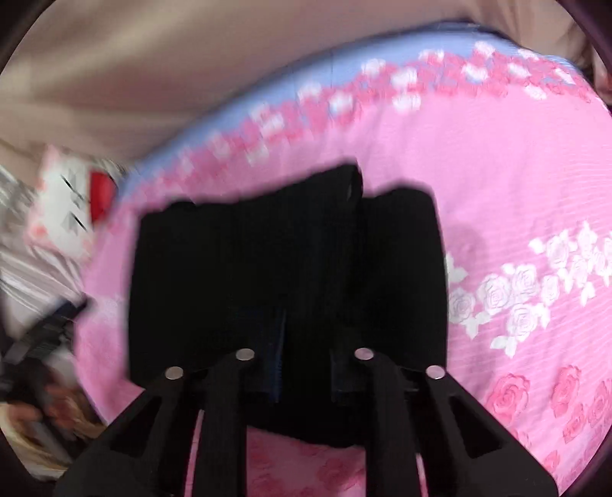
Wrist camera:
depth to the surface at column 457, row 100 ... 25.5 cm
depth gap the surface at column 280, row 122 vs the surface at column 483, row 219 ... 15.2 cm
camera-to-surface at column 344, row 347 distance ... 8.5 cm
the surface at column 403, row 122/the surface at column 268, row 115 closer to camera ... The surface at column 403, row 122
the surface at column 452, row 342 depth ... 14.9 cm
